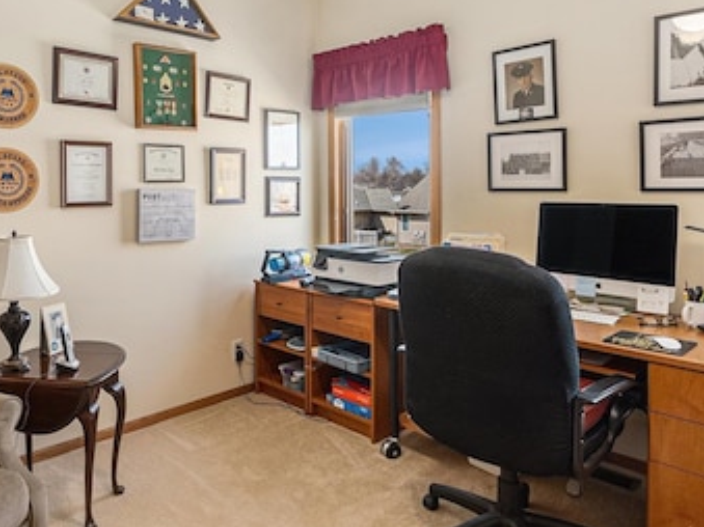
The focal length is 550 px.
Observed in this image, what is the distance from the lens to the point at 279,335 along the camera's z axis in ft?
11.3

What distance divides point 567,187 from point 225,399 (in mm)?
2227

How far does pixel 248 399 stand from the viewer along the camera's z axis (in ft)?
11.2

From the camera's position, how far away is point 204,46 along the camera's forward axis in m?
3.00

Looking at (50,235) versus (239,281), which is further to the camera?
(239,281)

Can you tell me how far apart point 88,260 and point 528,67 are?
8.02 feet

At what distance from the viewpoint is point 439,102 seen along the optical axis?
3.24 meters

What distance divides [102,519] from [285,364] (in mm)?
1546

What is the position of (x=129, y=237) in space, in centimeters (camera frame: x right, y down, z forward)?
(-119, -14, 276)

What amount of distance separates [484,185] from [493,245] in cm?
34

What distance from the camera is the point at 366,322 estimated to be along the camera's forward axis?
2889 millimetres

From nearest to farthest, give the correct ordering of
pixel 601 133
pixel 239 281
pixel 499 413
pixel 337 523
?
1. pixel 499 413
2. pixel 337 523
3. pixel 601 133
4. pixel 239 281

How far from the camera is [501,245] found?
3.09m

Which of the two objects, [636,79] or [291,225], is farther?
[291,225]

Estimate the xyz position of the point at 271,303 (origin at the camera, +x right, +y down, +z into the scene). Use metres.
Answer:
(-0.51, 0.24, 3.34)

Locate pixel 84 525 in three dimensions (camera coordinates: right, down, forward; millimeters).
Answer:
(-1039, 1003, 2080)

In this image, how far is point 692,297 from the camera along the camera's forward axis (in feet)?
8.15

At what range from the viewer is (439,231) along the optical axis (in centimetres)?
333

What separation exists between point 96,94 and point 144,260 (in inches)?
35.9

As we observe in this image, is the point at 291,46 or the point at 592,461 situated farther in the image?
the point at 291,46

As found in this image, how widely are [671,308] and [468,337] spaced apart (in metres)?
1.20

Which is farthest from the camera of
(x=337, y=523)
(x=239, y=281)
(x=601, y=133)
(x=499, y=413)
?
(x=239, y=281)

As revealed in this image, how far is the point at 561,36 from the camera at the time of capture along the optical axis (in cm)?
281
